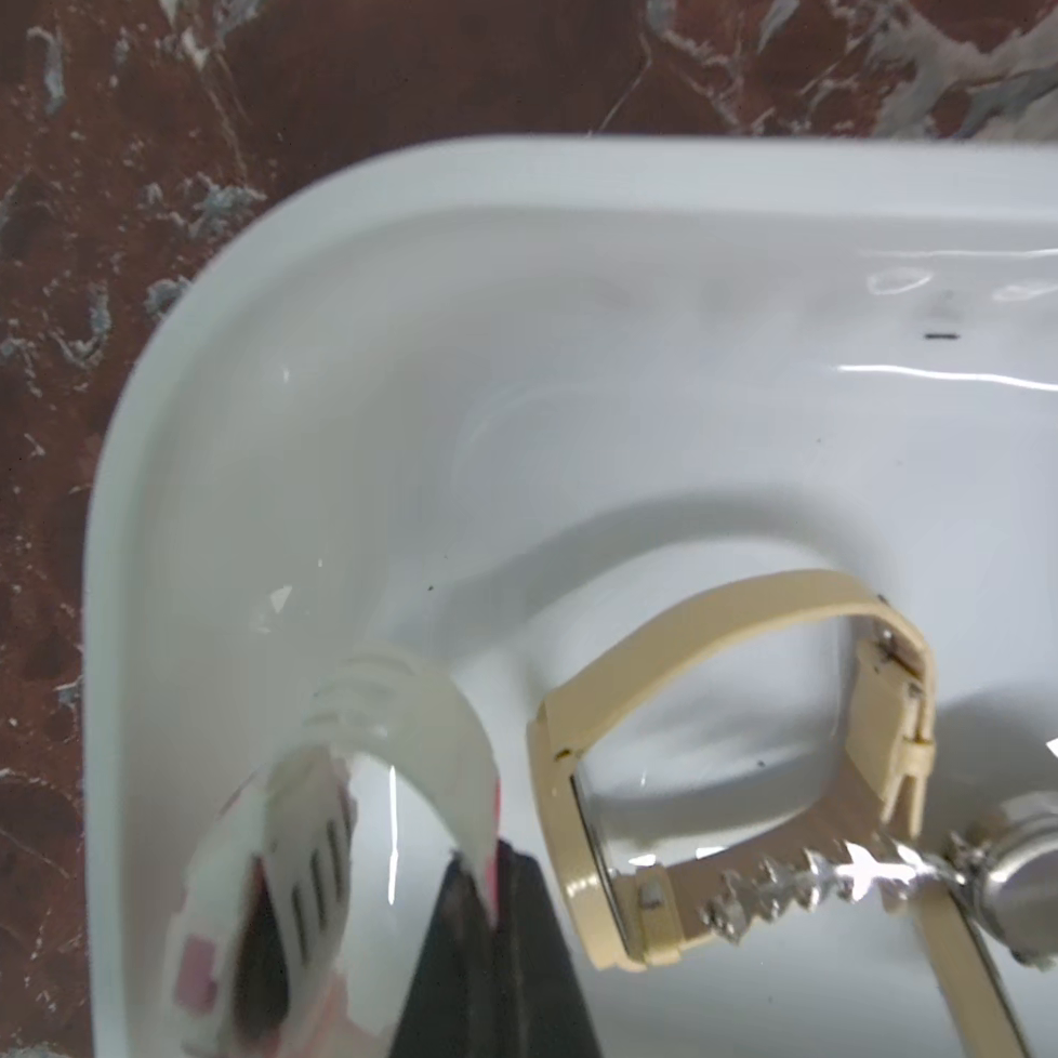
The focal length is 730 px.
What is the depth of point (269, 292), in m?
0.076
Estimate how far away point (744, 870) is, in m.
0.126
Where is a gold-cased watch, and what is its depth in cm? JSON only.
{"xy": [638, 915], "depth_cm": 12.4}
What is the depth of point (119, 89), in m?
0.148
